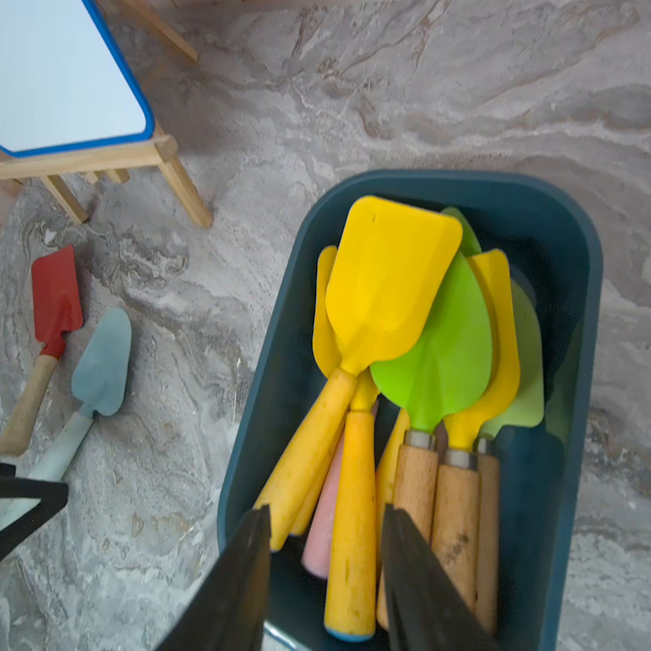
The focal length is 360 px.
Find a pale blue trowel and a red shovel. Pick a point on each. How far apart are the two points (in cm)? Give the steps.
Pale blue trowel: at (99, 378), depth ≈ 33.7 cm
Red shovel: at (55, 288), depth ≈ 39.1 cm
Difference across the image ≈ 11.5 cm
Depth difference = 39.1 - 33.7 = 5.4 cm
Total distance = √(difference across the image² + depth difference²) = √(11.5² + 5.4²) = 12.7 cm
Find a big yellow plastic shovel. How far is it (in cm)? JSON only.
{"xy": [399, 242], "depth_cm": 21.6}
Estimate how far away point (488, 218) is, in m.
0.23
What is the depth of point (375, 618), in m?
0.18
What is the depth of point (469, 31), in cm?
31.1
